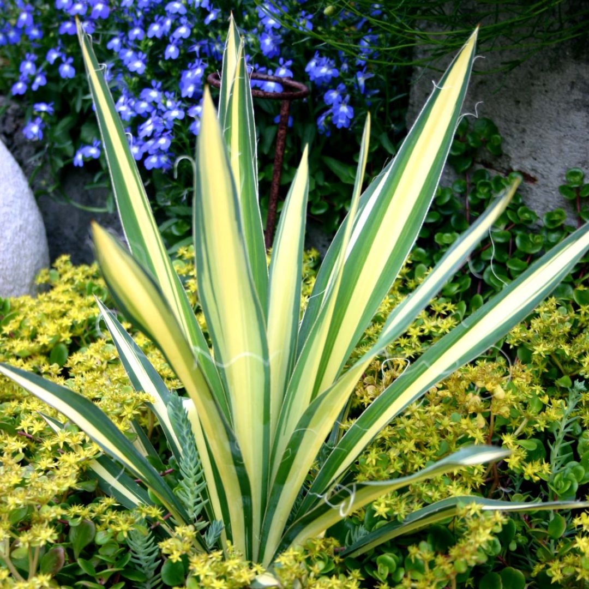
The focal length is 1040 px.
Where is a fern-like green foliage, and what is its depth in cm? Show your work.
Position in the image: (188, 463)
Endpoints: (175, 392), (199, 528)
Span in the image = sqrt((199 - 175)^2 + (528 - 392)^2) = 138 px
Physical span ≈ 11.4 cm
Depth = focal length * physical span / span in the image = 1040 * 11.4 / 138 = 85.9 cm
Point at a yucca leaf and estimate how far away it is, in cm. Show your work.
Position in the image: (233, 304)
Endpoints: (204, 92), (257, 527)
Span in the image = sqrt((257 - 204)^2 + (527 - 92)^2) = 438 px
Physical span ≈ 34.4 cm
Depth = focal length * physical span / span in the image = 1040 * 34.4 / 438 = 81.7 cm
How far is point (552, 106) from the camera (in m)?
1.226
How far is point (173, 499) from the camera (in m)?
0.886
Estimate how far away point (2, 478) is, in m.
0.860
